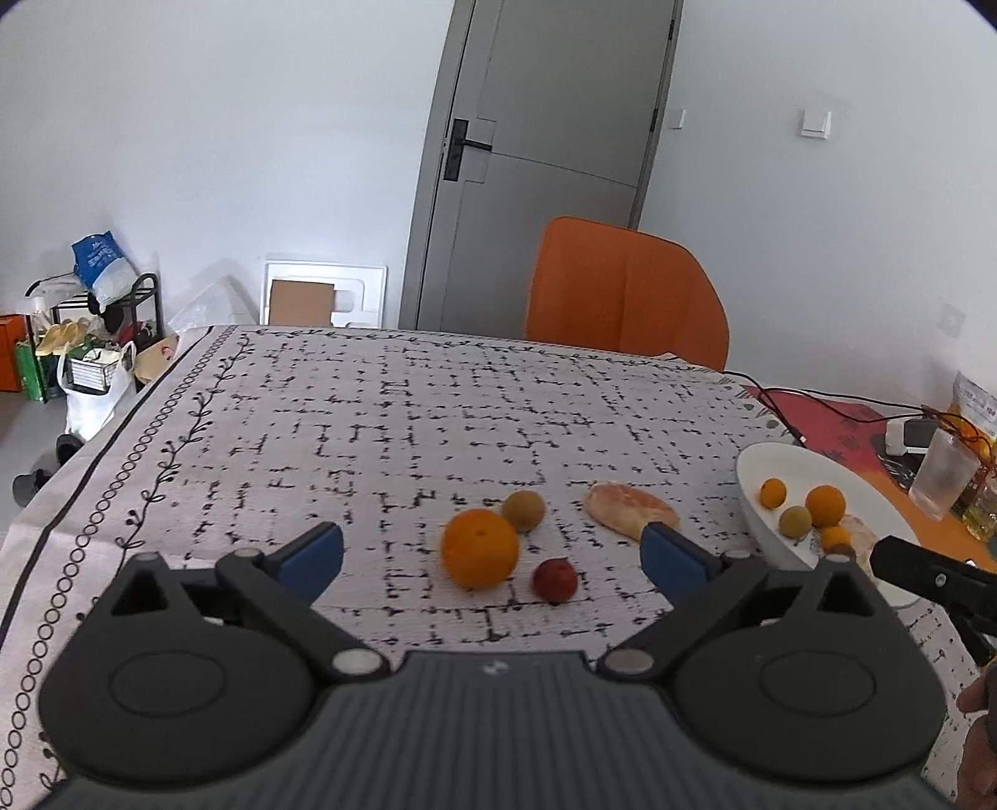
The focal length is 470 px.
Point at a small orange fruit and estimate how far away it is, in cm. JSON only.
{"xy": [479, 549], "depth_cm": 22.3}
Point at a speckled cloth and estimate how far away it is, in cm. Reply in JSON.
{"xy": [268, 434], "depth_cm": 31.1}
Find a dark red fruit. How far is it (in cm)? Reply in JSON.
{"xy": [555, 581], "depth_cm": 23.1}
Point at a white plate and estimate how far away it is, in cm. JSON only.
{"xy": [801, 468], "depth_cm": 36.4}
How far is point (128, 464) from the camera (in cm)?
24.4
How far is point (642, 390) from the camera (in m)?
0.500
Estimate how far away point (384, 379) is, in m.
0.419
